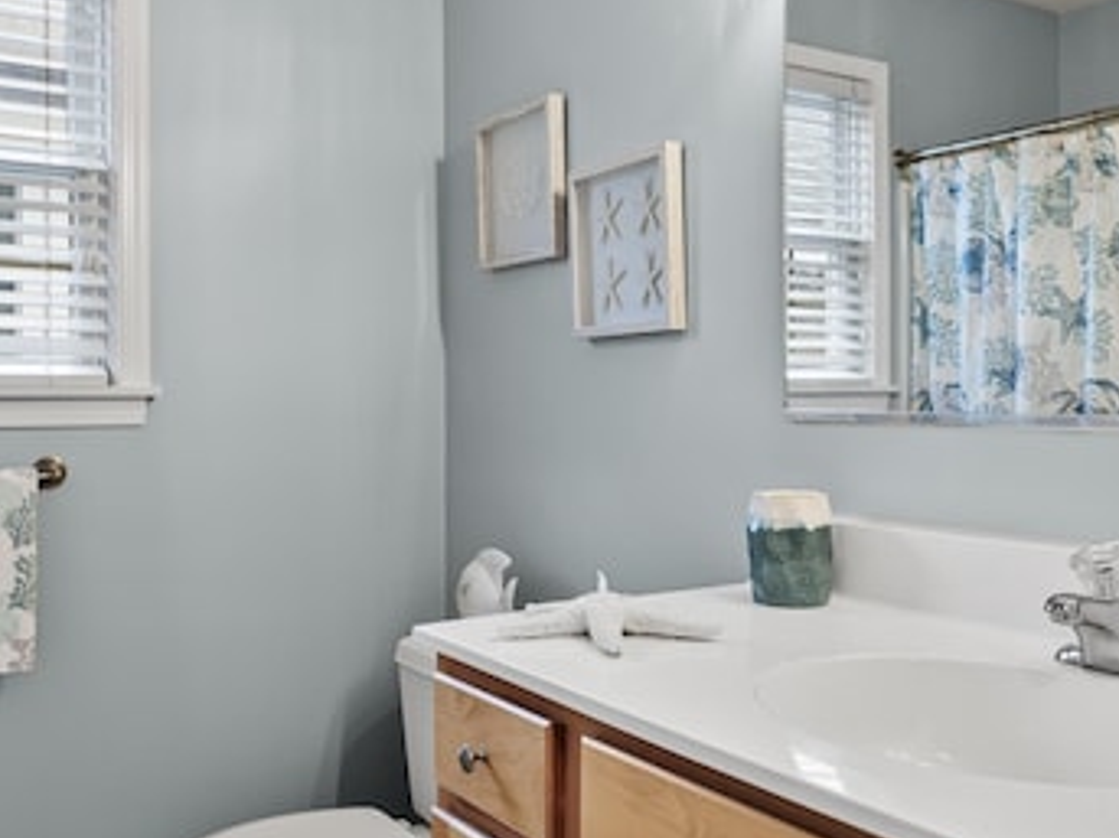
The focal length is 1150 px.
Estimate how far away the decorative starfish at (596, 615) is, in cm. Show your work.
Edge pixels: (527, 604), (719, 634)
True span: about 22.8 cm
Span in pixels = sqrt((719 - 527)^2 + (634 - 604)^2) = 194 px
Depth = focal length * true span / span in pixels = 1150 * 22.8 / 194 = 135.2 cm
